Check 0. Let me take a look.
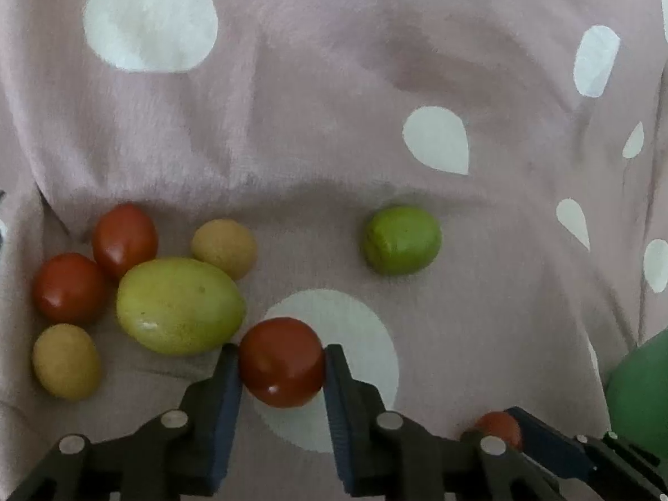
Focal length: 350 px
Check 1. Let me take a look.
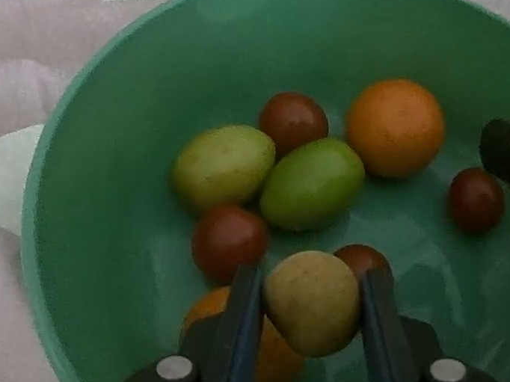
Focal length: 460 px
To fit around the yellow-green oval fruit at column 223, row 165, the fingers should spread 3.1 cm.
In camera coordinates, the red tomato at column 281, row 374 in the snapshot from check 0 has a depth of 10.7 cm.
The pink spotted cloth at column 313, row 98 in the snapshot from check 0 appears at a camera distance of 16.4 cm.
